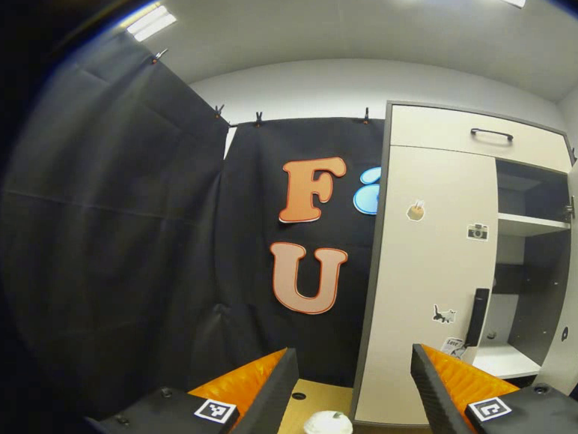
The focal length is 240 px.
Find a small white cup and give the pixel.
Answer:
(328, 429)

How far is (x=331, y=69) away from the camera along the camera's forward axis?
4.373ft

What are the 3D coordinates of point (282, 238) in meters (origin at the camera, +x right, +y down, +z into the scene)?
(-0.031, 0.113, 1.106)

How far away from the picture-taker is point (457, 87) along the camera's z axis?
3.481 ft

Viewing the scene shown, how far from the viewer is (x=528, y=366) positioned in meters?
0.26

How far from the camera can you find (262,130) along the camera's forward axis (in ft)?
4.14

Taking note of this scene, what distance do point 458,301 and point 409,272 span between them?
0.14m

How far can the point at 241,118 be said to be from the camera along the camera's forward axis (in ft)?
4.69

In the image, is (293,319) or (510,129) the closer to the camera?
(510,129)

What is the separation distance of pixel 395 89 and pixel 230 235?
52.34 inches

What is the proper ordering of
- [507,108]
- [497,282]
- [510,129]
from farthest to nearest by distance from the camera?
[507,108] > [497,282] > [510,129]

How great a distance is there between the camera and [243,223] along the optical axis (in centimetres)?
117.8

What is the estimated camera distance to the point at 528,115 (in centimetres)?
85.9

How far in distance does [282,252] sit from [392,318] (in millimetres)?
699

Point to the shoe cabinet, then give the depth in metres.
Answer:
(434, 282), 0.412 metres

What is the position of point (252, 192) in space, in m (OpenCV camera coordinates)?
(-0.187, -0.142, 1.206)

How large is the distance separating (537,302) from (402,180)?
0.61 metres

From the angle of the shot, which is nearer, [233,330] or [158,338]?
[158,338]

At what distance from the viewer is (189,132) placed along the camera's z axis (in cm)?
94.8
